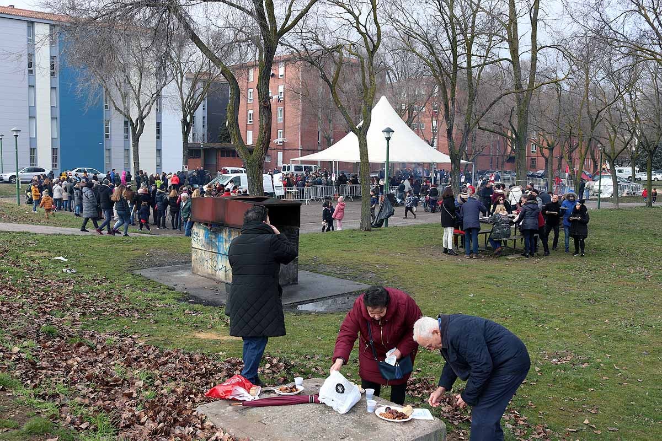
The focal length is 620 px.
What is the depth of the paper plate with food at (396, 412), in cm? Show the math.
Edge pixels: (374, 412), (412, 413)
Physical size ≈ 29.9 cm
Apparent size = √((412 - 374)² + (413 - 412)²) = 38 px
Distance from the camera = focal length × physical size / apparent size = 620 × 29.9 / 38 = 487.8 cm
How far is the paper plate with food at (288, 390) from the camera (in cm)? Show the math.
Edge pixels: (274, 391), (304, 388)
Physical size ≈ 26.2 cm
Apparent size = √((304 - 274)² + (391 - 388)²) = 30 px
Distance from the camera = focal length × physical size / apparent size = 620 × 26.2 / 30 = 541.5 cm
